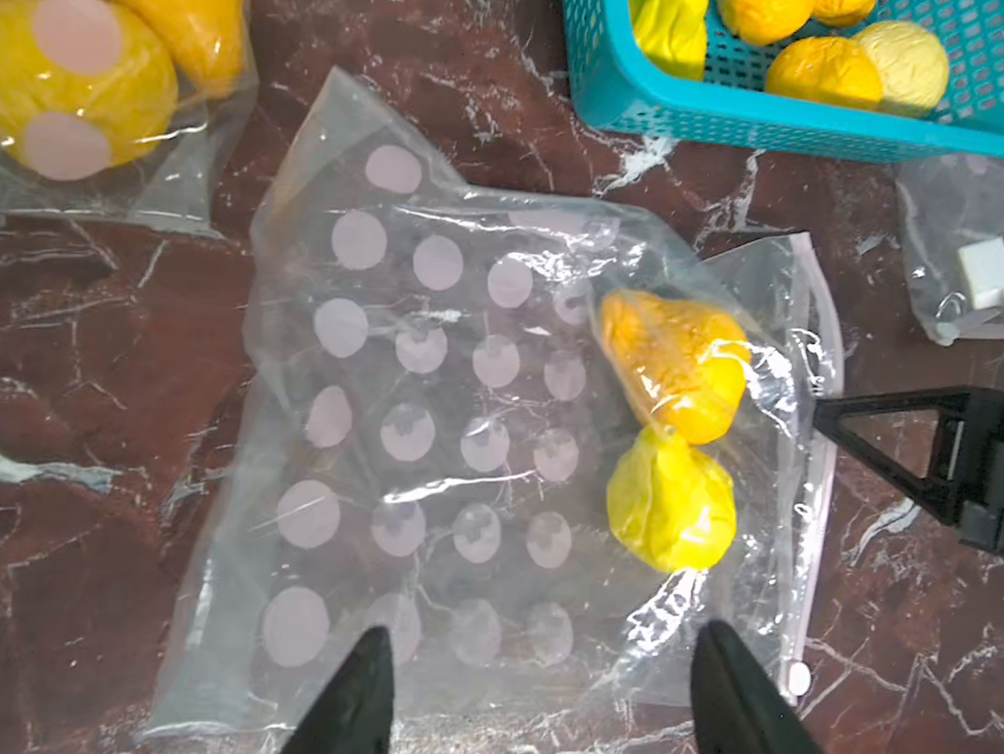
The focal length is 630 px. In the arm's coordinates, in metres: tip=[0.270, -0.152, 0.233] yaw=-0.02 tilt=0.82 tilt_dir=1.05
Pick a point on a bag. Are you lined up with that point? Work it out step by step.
Bag: pixel (438, 421)
Where the gripper would land if it went straight down: (323, 515)
Offset right in the picture ≈ 0.052 m
Offset up in the picture ≈ 0.040 m
Picture right, in the arm's axes = (cos(yaw), sin(yaw)) = (cos(-0.02), sin(-0.02)) = (1.000, -0.020)
Picture up, in the arm's axes = (-sin(yaw), cos(yaw)) = (0.020, 1.000)
Move = offset right × picture right + offset up × picture up = 0.052 × (1.000, -0.020) + 0.040 × (0.020, 1.000) = (0.053, 0.039) m
Goal = tip + move = (0.270, -0.152) + (0.053, 0.039) = (0.323, -0.113) m
Distance to move = √(0.053² + 0.039²) = 0.066 m
Lined up (within 0.02 m)? 0.066 ≥ 0.02, so no
